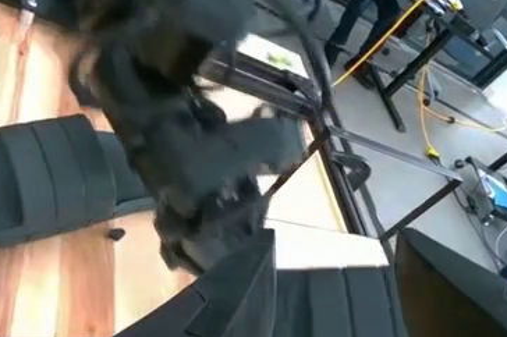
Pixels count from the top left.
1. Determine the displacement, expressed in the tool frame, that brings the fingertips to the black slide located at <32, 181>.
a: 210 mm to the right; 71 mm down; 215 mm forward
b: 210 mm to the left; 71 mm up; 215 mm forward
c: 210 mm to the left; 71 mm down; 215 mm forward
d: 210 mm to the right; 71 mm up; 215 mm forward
c
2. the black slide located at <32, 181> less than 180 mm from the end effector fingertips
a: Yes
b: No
b
